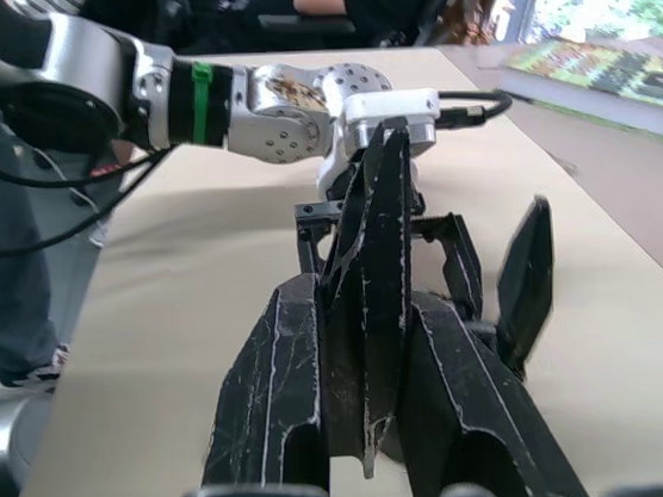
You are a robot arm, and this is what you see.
Report the depth value at the surface at 551,44. I need it in centimeters. 58.8cm.
How much extra depth does the surface at 6,306 have over the surface at 477,387, in centimeters? 80.1cm.
Is the camera closer to the surface at 95,110 than to the surface at 437,399? No.
